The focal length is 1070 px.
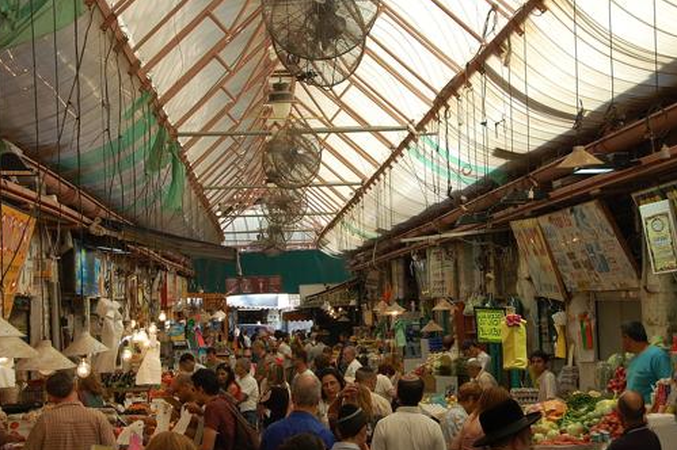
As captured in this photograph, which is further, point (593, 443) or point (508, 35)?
point (508, 35)

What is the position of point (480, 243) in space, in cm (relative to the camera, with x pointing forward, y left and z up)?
(1761, -233, -30)

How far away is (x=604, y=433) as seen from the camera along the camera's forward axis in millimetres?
8500

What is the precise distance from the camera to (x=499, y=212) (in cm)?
1446

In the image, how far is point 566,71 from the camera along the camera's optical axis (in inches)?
421

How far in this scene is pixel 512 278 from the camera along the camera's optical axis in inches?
696

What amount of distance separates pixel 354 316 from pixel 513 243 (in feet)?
83.4

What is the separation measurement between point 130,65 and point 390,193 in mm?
11660

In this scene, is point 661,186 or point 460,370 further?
point 460,370

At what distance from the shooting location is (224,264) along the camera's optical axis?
40.6 meters

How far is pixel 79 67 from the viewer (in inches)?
390

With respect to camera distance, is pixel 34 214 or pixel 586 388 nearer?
pixel 34 214

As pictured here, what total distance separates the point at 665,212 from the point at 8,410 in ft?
22.5

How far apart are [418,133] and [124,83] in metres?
6.27

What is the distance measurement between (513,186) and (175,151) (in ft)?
19.7

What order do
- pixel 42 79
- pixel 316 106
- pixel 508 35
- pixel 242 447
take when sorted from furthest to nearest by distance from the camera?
pixel 316 106
pixel 508 35
pixel 42 79
pixel 242 447

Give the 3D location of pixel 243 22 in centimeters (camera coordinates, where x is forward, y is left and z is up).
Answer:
(1608, 142, 304)

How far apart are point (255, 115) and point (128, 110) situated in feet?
37.1

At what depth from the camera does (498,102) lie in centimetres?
1310

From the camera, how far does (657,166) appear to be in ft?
30.3

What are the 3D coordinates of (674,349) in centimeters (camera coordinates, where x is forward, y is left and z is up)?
(898, -280, -103)

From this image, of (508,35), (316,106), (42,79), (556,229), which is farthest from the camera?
(316,106)

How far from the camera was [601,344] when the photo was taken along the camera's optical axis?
553 inches
